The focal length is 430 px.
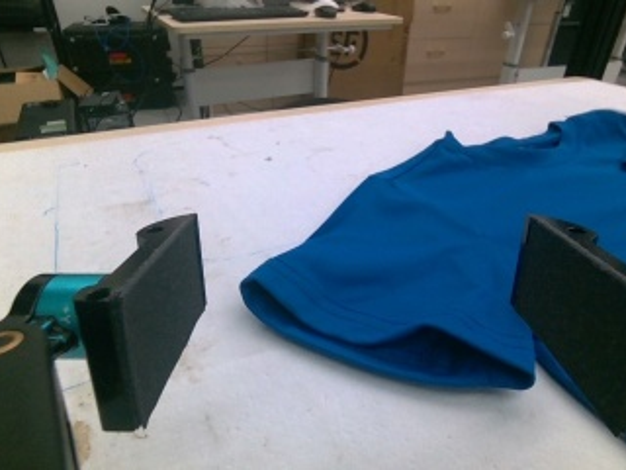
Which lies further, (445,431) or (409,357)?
(409,357)

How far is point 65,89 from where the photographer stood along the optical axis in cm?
188.1

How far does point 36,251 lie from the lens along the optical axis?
22.5 cm

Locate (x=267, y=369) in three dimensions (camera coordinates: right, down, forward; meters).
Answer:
(-0.018, 0.052, 0.164)

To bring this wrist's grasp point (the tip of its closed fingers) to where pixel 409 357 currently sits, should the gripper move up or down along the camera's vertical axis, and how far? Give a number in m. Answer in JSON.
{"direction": "down", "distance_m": 0.041}

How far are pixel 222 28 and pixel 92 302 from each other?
1.501 meters

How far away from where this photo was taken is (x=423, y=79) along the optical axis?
2692 mm

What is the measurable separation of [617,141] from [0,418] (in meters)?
0.462

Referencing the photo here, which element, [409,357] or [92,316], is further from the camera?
[409,357]

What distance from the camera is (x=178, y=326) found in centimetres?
9.1

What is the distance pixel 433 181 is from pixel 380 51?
237.5cm

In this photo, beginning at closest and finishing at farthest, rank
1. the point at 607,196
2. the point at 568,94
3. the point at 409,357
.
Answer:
1. the point at 409,357
2. the point at 607,196
3. the point at 568,94

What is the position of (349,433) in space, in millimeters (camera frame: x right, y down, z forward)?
(12, 67, 142)

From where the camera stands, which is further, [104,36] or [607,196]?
[104,36]

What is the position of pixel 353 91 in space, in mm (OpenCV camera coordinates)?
(232, -828, 2441)

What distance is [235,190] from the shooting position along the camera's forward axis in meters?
0.286

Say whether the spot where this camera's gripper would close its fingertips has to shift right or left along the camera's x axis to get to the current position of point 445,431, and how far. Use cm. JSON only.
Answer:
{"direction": "right", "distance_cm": 3.3}

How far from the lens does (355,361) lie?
163 mm

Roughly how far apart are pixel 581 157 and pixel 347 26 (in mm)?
1304

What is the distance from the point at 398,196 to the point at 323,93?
5.963 feet

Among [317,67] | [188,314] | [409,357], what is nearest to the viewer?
[188,314]

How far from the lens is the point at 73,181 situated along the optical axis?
0.964ft

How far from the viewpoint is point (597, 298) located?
0.077 meters

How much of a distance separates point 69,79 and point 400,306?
2.277 meters

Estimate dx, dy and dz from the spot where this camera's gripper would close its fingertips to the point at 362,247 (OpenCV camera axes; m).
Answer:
(0.015, -0.001, 0.111)

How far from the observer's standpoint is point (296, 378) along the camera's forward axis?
16.0cm

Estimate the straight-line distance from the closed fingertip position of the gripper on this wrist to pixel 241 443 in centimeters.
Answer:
7.5
